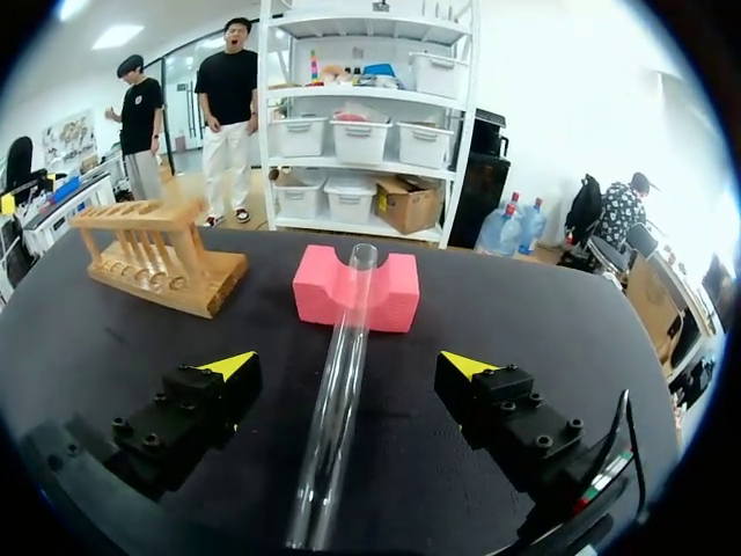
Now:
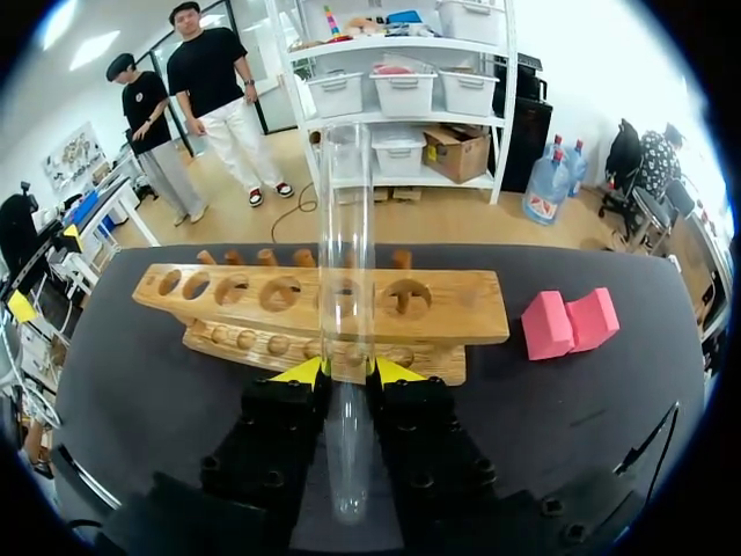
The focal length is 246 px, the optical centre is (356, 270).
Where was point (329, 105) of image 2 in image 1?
[291, 146]
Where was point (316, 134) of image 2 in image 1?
[275, 172]
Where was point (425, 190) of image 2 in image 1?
[372, 239]
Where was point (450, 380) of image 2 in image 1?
[199, 308]
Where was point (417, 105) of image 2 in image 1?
[369, 154]
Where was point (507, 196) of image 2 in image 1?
[456, 251]
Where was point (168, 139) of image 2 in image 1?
[152, 149]
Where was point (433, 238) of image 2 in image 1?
hidden
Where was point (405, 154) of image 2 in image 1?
[355, 201]
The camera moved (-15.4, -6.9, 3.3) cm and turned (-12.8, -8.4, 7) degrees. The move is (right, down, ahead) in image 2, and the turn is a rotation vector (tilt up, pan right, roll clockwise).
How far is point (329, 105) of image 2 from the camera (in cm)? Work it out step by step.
Match in image 1: (291, 146)
Lens distortion: too large to triangulate
Estimated depth ≈ 105.2 cm
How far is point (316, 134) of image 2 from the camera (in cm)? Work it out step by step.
Match in image 1: (275, 172)
Lens distortion: too large to triangulate
Estimated depth ≈ 119.9 cm
